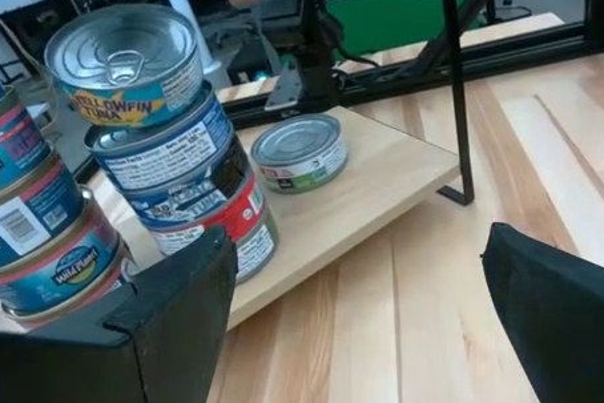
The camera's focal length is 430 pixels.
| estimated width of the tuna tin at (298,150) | 3.0 inches |
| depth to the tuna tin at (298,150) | 14.8 inches |
